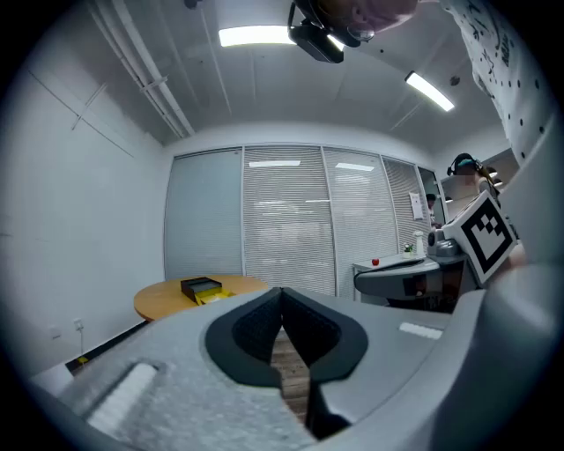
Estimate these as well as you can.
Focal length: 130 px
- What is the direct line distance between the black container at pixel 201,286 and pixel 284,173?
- About 1.54 m
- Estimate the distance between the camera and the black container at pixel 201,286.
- About 0.78 m
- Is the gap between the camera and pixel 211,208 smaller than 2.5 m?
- Yep
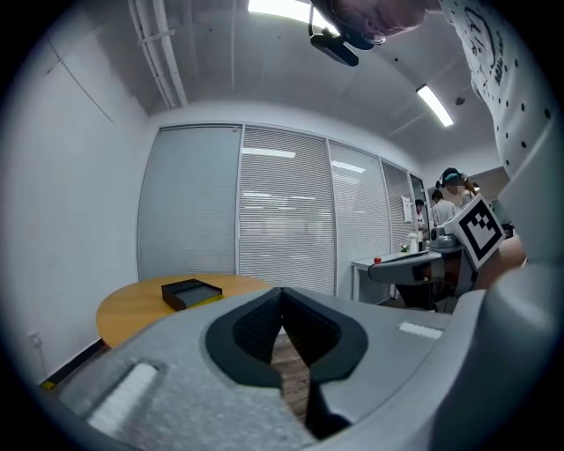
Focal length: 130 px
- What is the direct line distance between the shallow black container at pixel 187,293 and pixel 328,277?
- About 1.40 m
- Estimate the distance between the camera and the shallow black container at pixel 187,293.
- About 0.52 m
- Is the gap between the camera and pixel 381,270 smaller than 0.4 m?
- Yep
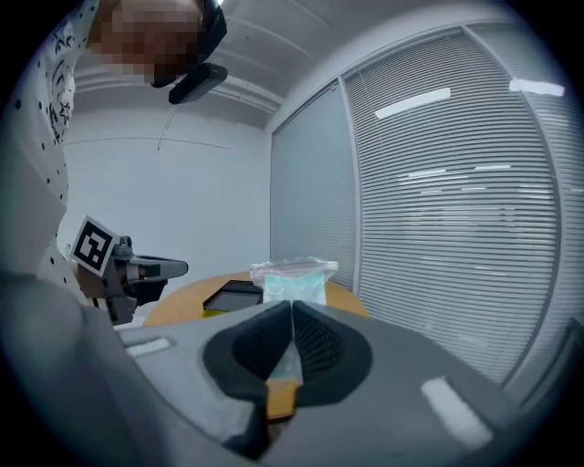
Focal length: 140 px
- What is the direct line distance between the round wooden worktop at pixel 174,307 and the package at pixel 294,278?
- About 0.71 m
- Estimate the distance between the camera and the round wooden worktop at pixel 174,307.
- About 0.47 m
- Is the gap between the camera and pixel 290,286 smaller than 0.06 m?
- Nope
